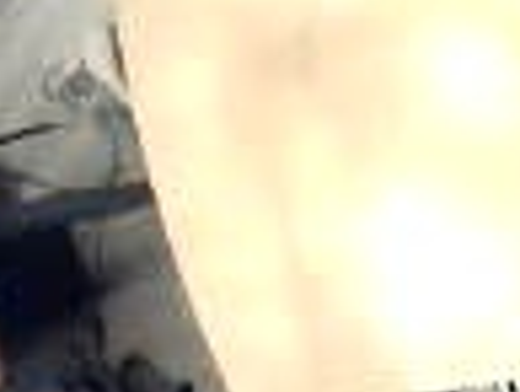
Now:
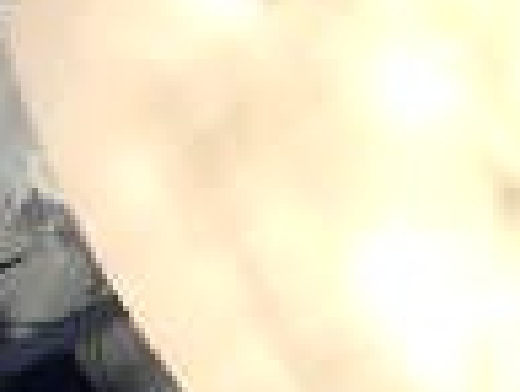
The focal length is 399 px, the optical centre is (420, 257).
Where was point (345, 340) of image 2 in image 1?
[343, 265]
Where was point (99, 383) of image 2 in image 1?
[90, 265]
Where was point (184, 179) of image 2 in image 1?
[242, 84]
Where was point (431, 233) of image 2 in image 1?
[446, 188]
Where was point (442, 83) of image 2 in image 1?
[493, 61]
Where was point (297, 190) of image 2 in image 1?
[340, 119]
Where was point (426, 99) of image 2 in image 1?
[475, 71]
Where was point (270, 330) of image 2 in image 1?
[279, 238]
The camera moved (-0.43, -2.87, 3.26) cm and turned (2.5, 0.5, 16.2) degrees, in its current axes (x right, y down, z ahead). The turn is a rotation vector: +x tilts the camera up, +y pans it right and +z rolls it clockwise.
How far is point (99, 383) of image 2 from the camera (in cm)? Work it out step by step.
Same point in image 1: (90, 265)
Lens distortion: too large to triangulate
Depth by eye ≈ 138.9 cm
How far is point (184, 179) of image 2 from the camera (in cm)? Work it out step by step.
Same point in image 1: (242, 84)
Lens distortion: too large to triangulate
Depth by eye ≈ 32.1 cm
